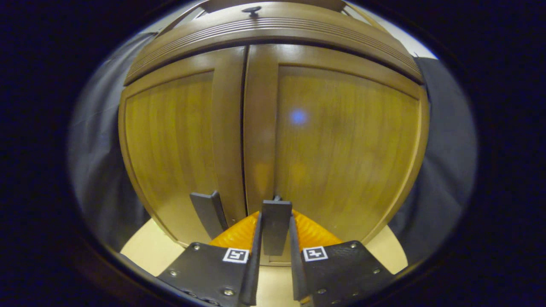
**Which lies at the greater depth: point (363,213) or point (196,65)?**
point (363,213)

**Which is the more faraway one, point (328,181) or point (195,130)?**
point (328,181)

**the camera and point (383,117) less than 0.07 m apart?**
nope

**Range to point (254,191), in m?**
0.154 m

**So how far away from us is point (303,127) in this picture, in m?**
0.129 m

